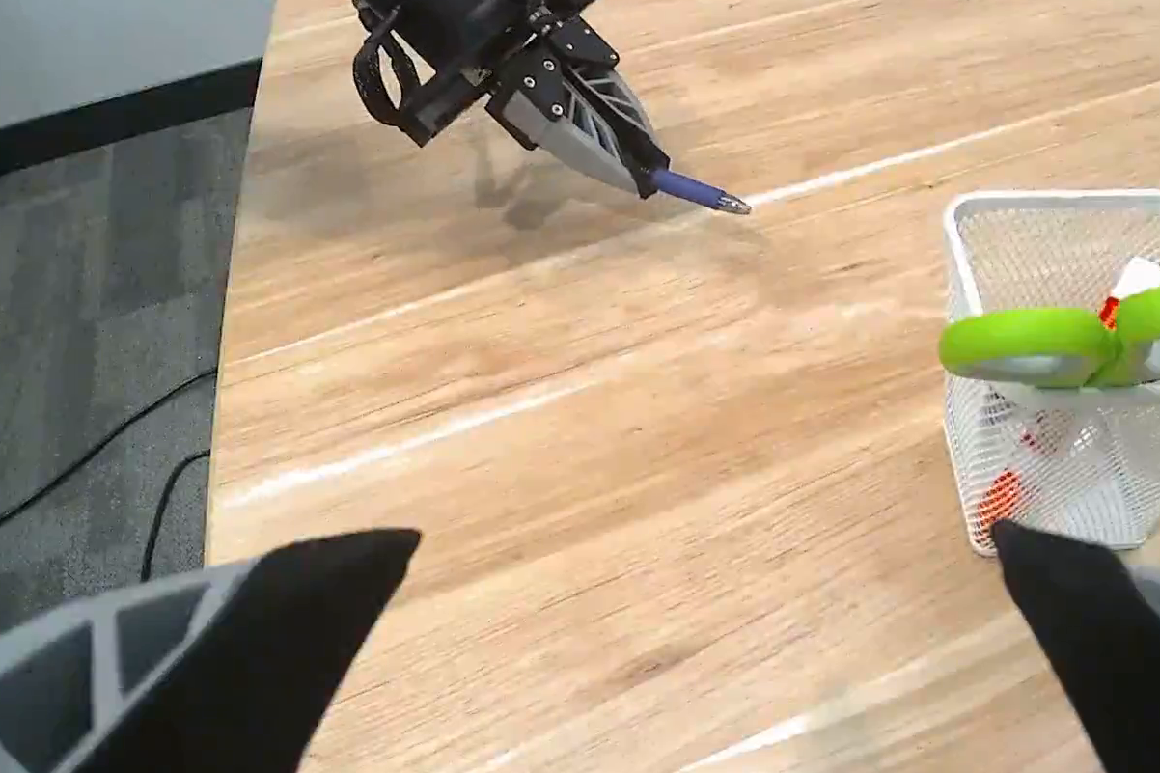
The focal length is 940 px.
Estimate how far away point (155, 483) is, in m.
1.30
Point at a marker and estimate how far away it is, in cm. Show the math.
Position in the image: (664, 180)
Edge pixels: (651, 174), (748, 213)
Apparent size = √((748 − 651)² + (213 − 174)²) = 105 px
Actual size ≈ 5.4 cm
Distance = focal length × actual size ÷ apparent size = 940 × 5.4 ÷ 105 = 48.3 cm
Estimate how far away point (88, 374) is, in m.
1.47
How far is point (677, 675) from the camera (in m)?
0.32
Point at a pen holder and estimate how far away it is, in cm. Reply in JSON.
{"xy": [1092, 467], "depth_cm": 30.0}
